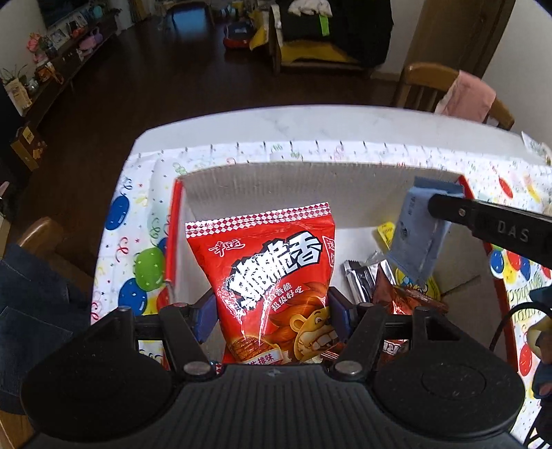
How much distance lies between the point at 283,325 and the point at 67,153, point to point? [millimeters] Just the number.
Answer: 2004
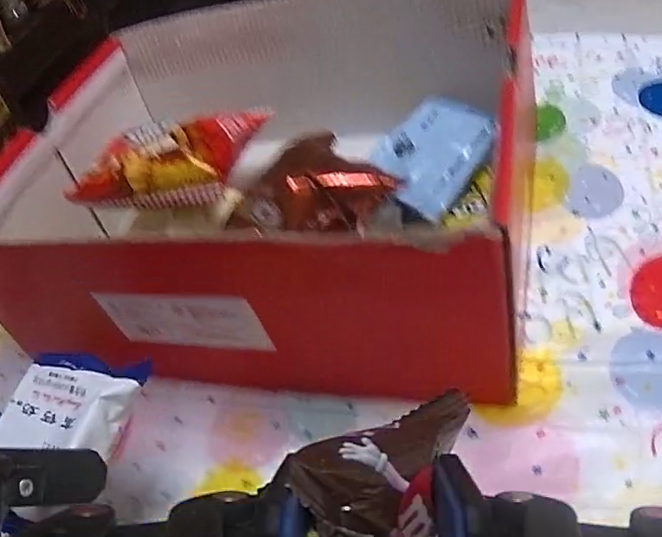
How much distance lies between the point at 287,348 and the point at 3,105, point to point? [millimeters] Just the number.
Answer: 2341
